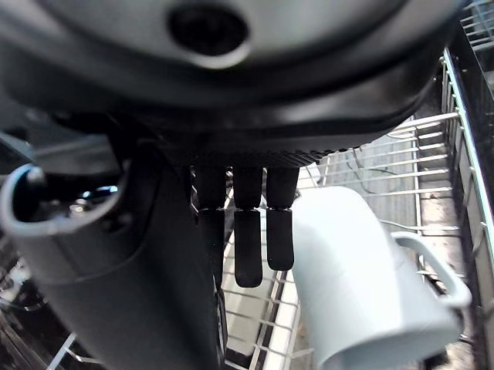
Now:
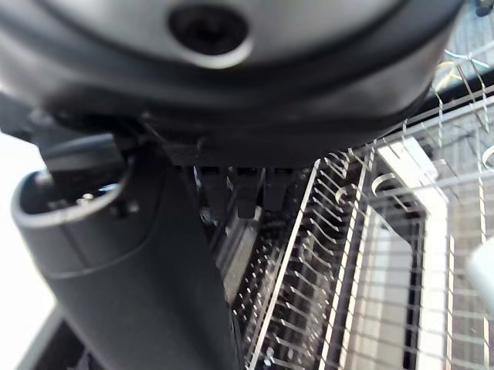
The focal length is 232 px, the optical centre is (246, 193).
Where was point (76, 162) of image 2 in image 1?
moved
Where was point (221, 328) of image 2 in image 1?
on the gripper
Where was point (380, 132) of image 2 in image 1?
on the gripper
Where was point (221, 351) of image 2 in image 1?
on the gripper
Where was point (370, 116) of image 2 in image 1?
on the gripper
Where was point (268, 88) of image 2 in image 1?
on the gripper
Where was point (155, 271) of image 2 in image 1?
on the gripper
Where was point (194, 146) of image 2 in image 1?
on the gripper
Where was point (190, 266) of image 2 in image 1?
on the gripper
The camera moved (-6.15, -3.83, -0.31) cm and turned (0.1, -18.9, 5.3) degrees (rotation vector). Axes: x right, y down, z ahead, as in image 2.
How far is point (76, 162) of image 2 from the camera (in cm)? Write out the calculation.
Same point in image 1: it moved, so can't triangulate
Estimated depth ~ 5.1 cm
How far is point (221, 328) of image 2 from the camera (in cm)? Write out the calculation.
Same point in image 1: it moves with the camera, so can't triangulate
Estimated depth ~ 8.1 cm
